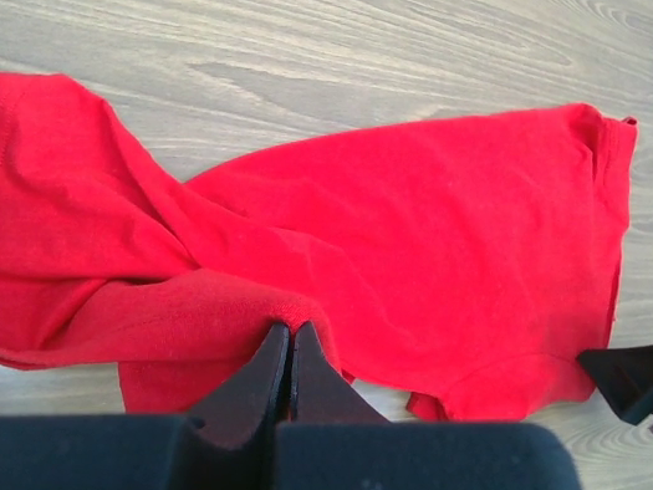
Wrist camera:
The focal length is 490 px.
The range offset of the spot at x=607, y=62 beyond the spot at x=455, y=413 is 19 centimetres.
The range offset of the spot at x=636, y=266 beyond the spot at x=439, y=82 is 8 centimetres.
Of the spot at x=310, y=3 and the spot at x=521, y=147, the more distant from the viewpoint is the spot at x=521, y=147.
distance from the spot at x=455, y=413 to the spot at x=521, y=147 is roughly 24 centimetres
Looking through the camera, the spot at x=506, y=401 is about 37 centimetres away.
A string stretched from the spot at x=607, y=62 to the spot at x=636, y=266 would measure 22 centimetres.
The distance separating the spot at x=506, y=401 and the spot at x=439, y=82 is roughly 27 centimetres.
